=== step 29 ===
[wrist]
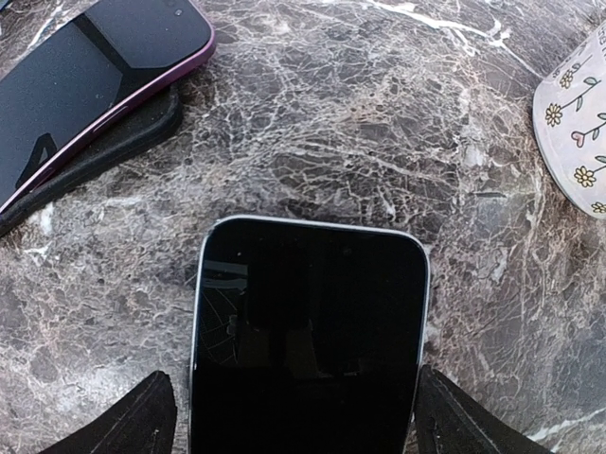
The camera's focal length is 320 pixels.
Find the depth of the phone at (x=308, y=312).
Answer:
Estimated at 108mm.
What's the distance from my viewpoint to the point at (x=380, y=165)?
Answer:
Roughly 125mm.
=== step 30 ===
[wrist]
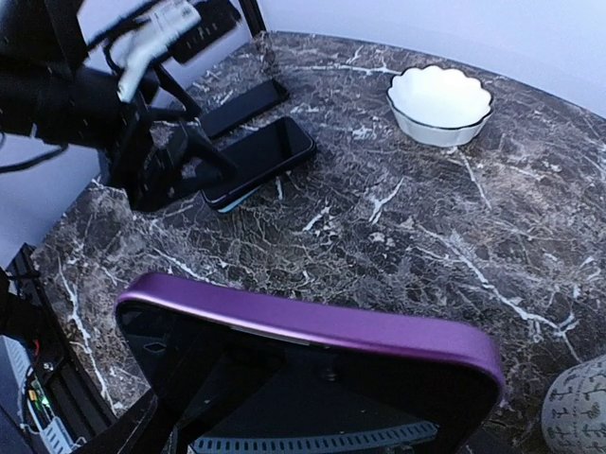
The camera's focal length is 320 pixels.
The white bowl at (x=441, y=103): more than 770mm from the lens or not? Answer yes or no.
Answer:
no
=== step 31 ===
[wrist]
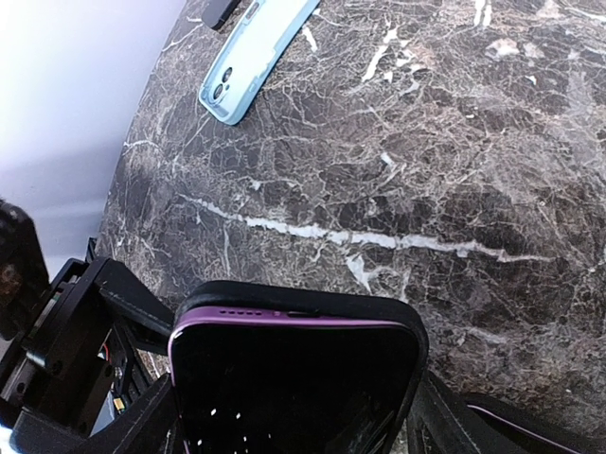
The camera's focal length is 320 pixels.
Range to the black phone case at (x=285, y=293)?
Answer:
The black phone case at (x=285, y=293) sits about 84mm away.
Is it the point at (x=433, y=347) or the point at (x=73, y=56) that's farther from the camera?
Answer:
I'd go with the point at (x=73, y=56).
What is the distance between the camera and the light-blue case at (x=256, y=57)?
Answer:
234mm.
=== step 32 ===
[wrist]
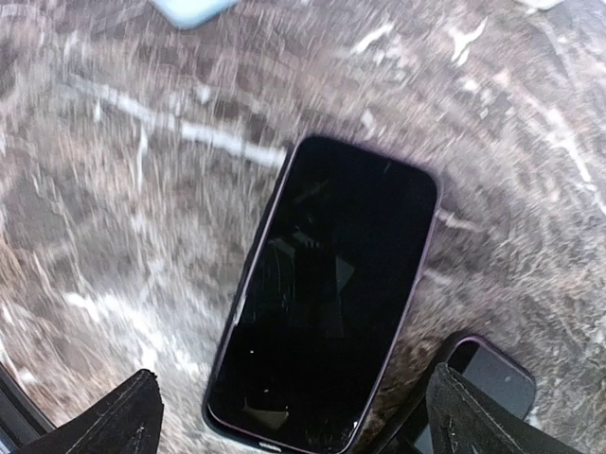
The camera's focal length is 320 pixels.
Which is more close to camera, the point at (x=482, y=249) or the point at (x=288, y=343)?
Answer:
Looks like the point at (x=288, y=343).
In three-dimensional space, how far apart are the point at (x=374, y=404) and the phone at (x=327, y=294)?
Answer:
Around 66mm.
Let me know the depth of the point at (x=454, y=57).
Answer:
It's about 183mm away.
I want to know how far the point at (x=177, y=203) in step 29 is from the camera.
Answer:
Approximately 119mm.
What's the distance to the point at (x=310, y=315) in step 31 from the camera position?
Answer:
Estimated at 78mm.
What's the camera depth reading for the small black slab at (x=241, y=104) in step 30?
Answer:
It's roughly 499mm from the lens.
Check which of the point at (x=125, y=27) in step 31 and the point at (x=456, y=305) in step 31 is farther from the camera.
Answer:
The point at (x=125, y=27) in step 31 is more distant.
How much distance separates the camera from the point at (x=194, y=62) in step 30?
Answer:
Depth: 631mm.
